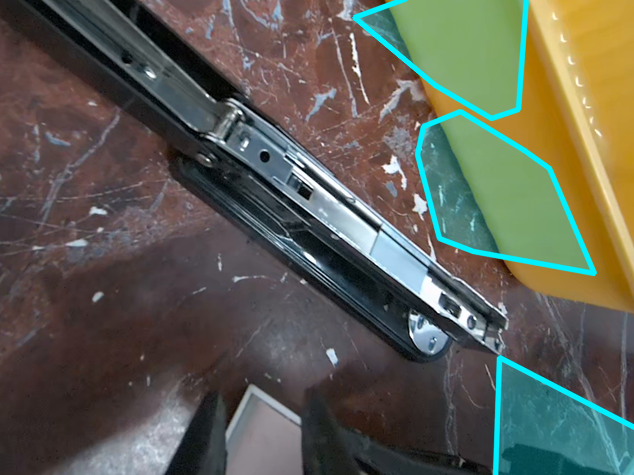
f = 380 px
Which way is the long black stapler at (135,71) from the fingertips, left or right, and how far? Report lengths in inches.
1.4 to the left
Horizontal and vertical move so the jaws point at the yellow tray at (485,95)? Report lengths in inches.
3.9 to the right, 2.0 up
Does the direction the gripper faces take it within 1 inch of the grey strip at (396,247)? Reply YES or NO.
NO
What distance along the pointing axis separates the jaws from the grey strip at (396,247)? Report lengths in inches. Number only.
2.3
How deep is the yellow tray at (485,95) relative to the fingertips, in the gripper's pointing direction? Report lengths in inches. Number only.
4.1
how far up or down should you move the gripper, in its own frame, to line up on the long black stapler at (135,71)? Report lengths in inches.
2.7 up
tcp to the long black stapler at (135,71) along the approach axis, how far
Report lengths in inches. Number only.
2.0
